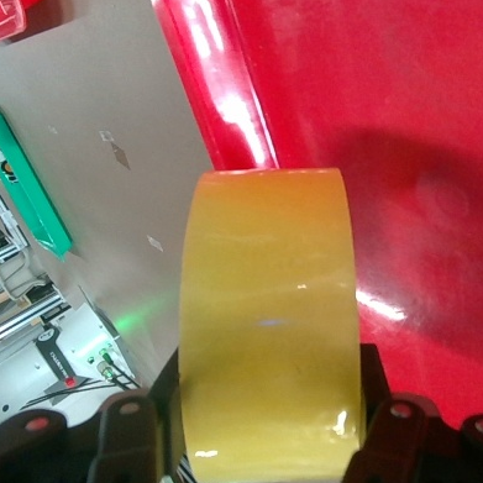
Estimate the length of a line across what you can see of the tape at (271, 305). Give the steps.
Real size ~ 5.0 cm
Edge pixels: (180, 330), (358, 322)
Apparent size = sqrt((358 - 180)**2 + (330 - 322)**2) = 178 px
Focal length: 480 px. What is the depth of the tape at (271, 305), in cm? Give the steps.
Distance = focal length * real size / apparent size = 480 * 5.0 / 178 = 13.5 cm
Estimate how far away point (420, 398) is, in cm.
12.5
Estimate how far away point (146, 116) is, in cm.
38.4
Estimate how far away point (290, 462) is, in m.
0.133
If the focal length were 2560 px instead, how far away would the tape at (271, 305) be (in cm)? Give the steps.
Distance = focal length * real size / apparent size = 2560 * 5.0 / 178 = 71.9 cm
